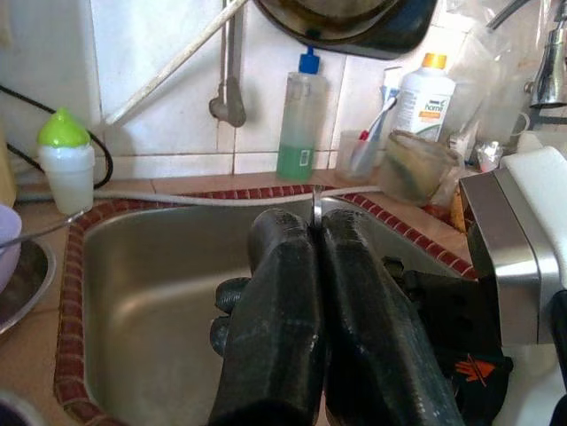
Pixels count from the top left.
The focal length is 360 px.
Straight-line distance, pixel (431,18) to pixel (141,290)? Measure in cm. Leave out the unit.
63.0
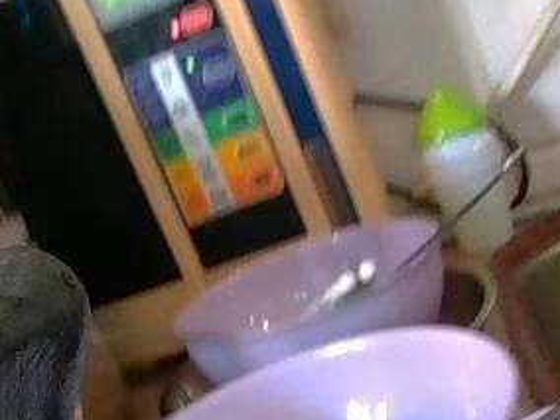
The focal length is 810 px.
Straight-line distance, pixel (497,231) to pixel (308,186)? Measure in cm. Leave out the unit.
14.8
